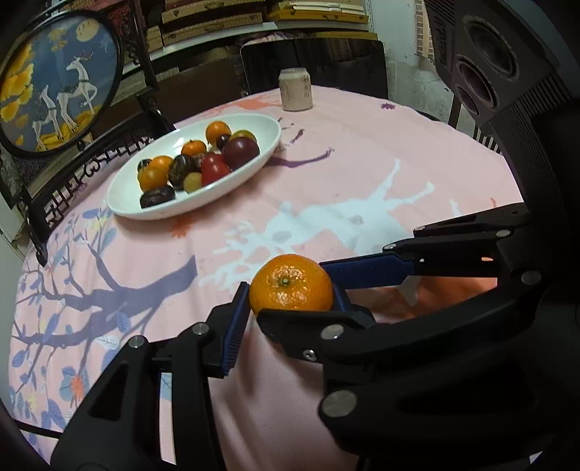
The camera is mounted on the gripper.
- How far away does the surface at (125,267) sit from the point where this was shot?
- 17.4 cm
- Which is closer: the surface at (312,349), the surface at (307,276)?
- the surface at (312,349)
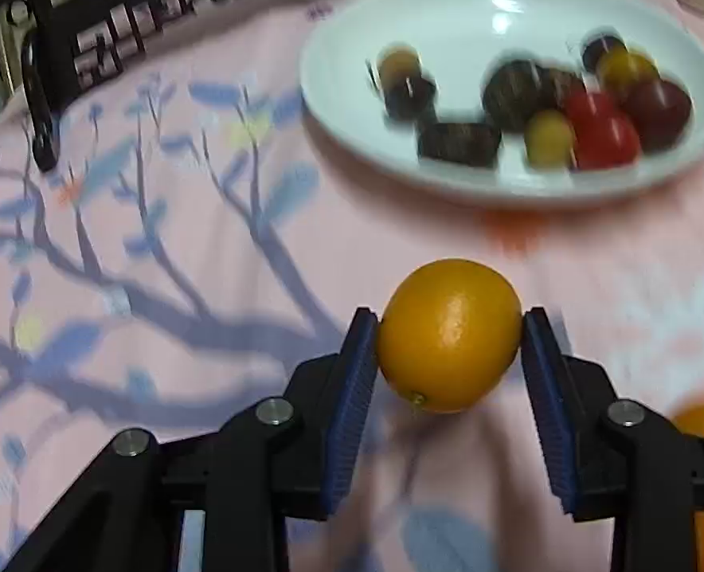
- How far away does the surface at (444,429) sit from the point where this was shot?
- 16.8 cm
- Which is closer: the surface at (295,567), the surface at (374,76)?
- the surface at (295,567)
